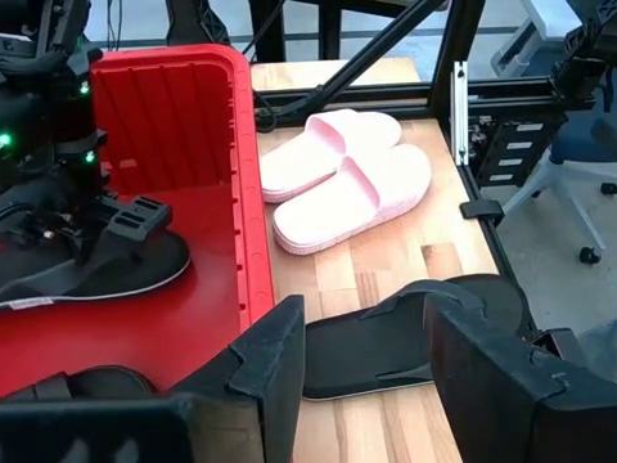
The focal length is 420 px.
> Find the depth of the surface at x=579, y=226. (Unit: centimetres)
~154.4 cm.
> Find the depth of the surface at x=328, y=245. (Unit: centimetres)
~54.0 cm.
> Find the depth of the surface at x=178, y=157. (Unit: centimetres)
~55.3 cm.
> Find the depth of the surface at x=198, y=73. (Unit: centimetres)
~46.5 cm.
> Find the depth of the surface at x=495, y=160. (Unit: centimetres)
~77.6 cm.
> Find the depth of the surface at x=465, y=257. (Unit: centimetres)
~53.6 cm.
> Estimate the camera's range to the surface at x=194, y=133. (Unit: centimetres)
~52.7 cm.
